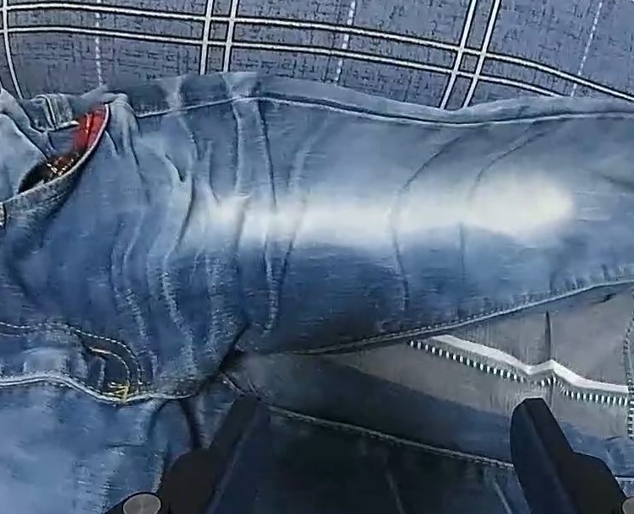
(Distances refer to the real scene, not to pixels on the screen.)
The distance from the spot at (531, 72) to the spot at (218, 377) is 262 millimetres.
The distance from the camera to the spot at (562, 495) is 78 millimetres.
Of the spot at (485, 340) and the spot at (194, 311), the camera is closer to the spot at (194, 311).
